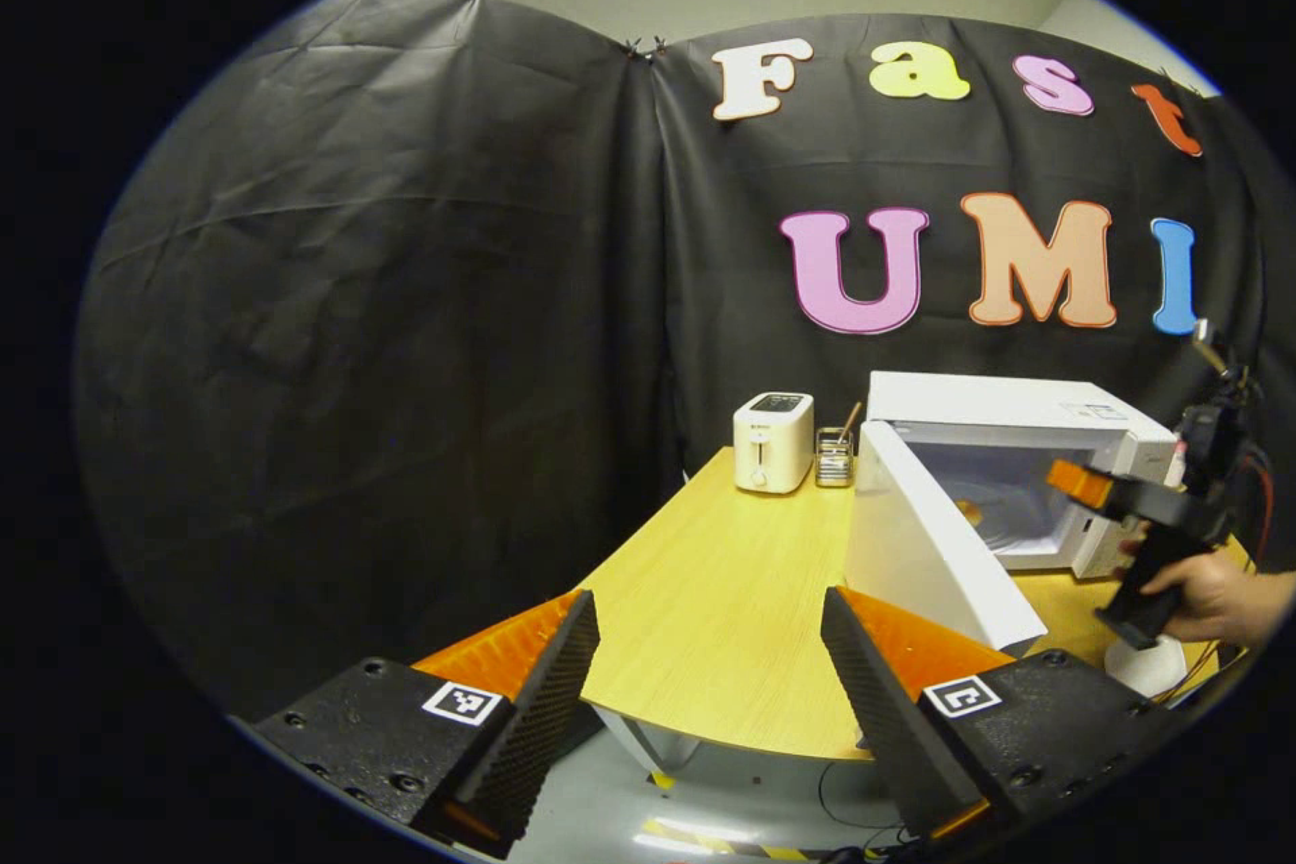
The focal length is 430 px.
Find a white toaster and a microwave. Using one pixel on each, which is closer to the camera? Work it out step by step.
White toaster: pixel (775, 420), depth: about 66.7 cm
Microwave: pixel (991, 443), depth: about 39.5 cm
Comparison: 39.5 < 66.7
Answer: microwave
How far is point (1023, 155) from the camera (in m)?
0.55
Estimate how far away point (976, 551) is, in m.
0.20
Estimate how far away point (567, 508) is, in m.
0.71
